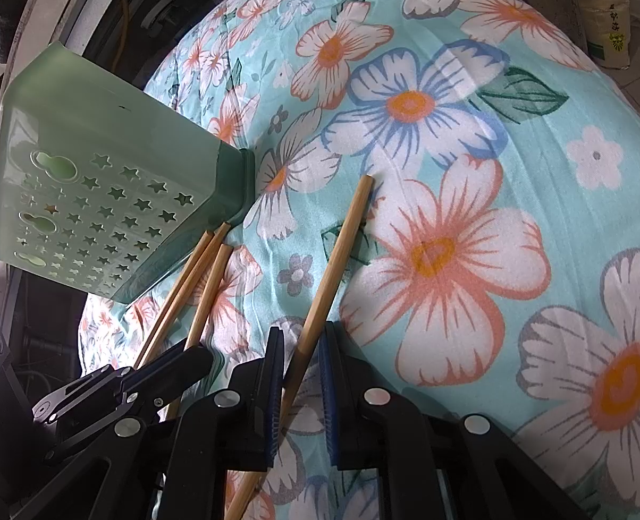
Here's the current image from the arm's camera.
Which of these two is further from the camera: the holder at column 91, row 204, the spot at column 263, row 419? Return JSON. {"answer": "holder at column 91, row 204"}
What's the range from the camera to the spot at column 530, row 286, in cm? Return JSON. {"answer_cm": 7.3}
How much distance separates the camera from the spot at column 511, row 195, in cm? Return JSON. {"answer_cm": 8.0}
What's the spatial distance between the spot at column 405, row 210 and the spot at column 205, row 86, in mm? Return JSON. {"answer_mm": 244}
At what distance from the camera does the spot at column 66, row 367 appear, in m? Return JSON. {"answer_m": 1.046}
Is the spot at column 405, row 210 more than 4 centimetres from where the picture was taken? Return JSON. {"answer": true}
